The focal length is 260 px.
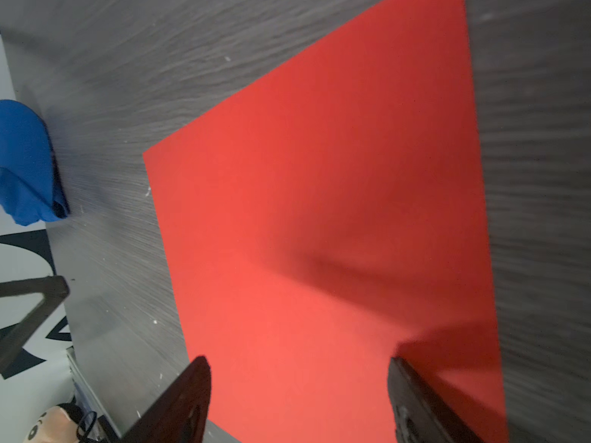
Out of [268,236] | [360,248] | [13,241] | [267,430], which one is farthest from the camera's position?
[13,241]

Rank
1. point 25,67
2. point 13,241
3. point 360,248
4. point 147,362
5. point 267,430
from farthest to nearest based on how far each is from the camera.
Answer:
point 13,241, point 25,67, point 147,362, point 267,430, point 360,248

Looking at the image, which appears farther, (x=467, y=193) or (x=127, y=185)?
(x=127, y=185)

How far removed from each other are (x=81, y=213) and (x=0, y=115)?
6.95 inches

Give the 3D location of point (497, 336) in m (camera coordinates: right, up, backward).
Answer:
(0.059, -0.031, -0.072)

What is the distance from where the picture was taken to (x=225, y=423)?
0.183 m

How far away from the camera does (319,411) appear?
12.1cm

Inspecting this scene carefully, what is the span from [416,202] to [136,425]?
0.095 meters

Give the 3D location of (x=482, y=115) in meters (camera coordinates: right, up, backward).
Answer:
(0.049, 0.026, -0.066)

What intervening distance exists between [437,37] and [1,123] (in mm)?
501

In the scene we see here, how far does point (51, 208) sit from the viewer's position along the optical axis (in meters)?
0.329

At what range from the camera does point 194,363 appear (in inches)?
3.49

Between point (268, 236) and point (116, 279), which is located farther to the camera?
point (116, 279)

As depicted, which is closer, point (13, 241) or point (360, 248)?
point (360, 248)

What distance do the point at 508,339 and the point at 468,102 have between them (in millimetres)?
63

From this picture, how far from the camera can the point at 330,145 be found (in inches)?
3.66

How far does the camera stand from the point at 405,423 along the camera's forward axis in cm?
7.9

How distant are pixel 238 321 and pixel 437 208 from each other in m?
0.120

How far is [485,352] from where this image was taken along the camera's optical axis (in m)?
0.074

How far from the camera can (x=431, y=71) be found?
0.233 ft

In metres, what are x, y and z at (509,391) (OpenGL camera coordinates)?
(0.063, -0.047, -0.073)

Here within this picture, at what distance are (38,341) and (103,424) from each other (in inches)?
10.07

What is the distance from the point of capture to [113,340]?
1.059 ft
